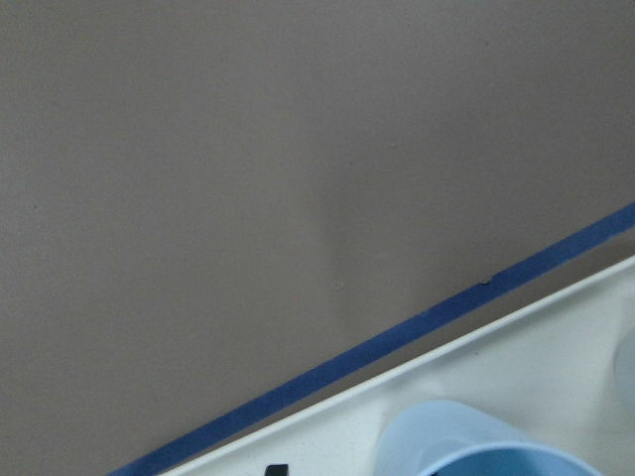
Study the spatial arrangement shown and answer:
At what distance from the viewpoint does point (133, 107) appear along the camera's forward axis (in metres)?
0.225

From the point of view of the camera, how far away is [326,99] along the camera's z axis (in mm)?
223

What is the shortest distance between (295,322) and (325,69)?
0.123 metres

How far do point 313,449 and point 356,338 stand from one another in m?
0.053

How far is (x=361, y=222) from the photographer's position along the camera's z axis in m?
0.218

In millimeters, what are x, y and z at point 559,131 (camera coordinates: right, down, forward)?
(115, -52, 219)

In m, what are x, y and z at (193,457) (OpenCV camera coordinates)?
(-0.057, 0.099, 0.210)

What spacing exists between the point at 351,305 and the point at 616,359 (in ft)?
0.400

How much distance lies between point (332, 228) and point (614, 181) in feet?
0.441

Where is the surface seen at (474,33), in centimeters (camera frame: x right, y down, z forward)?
(7.6, -10.1, 22.4)

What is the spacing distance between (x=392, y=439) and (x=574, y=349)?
0.303ft

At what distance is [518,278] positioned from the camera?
21.4cm

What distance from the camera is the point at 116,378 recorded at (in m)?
0.214

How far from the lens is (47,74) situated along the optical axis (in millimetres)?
227

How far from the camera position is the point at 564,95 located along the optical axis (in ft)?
0.724

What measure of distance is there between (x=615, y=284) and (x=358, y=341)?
121mm

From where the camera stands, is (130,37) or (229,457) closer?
(229,457)

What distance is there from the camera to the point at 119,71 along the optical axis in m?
0.226

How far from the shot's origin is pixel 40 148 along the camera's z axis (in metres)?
0.224
